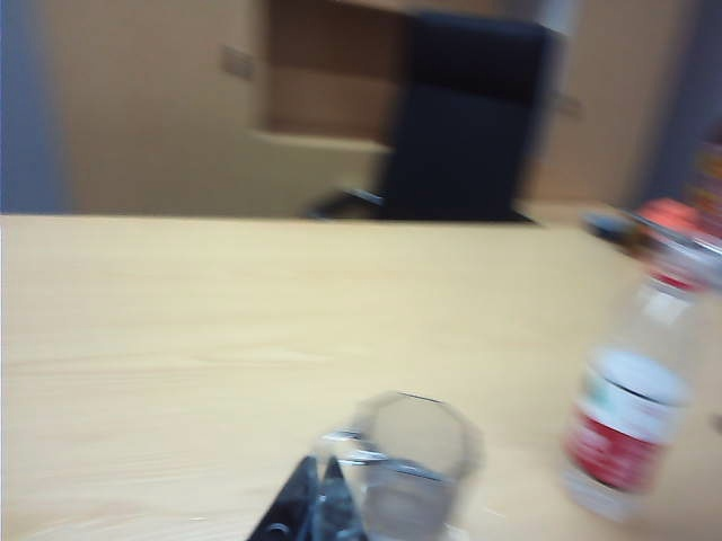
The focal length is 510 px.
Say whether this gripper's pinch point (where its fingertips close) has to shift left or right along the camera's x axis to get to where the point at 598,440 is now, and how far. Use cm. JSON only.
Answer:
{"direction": "right", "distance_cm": 20.3}

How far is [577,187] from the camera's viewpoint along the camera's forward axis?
85.57 inches

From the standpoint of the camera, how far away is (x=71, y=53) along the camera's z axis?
1357 millimetres

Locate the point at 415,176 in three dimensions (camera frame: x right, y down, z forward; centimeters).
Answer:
(12.0, -25.5, 136.5)

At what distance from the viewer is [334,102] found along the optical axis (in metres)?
1.727

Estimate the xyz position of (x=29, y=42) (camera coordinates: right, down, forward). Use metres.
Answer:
(-0.935, -0.631, 1.402)

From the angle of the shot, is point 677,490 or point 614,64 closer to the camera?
point 677,490

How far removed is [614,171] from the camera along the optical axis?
84.94 inches

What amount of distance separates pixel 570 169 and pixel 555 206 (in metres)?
0.214

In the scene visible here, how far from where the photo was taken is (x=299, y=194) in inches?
64.19

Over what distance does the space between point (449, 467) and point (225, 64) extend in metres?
1.358

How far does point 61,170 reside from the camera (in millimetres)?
1495

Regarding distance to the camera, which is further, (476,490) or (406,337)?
(406,337)

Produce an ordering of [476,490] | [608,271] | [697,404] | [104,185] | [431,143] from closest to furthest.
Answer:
[476,490] < [697,404] < [608,271] < [431,143] < [104,185]

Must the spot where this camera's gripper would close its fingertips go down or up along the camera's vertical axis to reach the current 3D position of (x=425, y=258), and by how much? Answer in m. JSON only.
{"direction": "up", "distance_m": 0.062}

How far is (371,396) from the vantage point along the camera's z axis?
0.551 metres

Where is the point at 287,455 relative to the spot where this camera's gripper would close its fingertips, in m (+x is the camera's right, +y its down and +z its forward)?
(-0.065, 0.126, 0.363)

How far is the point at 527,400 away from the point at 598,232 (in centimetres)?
76.9

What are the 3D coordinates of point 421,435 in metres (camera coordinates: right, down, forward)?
(0.039, 0.125, 0.392)

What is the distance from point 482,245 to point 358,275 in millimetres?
336

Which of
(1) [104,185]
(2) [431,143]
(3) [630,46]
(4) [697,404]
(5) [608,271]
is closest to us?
(4) [697,404]

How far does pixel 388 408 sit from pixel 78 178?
1.470 metres

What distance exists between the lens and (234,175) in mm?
1562

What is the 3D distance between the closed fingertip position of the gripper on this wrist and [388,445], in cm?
29.4

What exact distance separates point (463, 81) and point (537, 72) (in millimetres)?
178

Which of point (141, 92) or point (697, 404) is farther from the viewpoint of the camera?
point (141, 92)

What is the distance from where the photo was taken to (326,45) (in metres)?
1.640
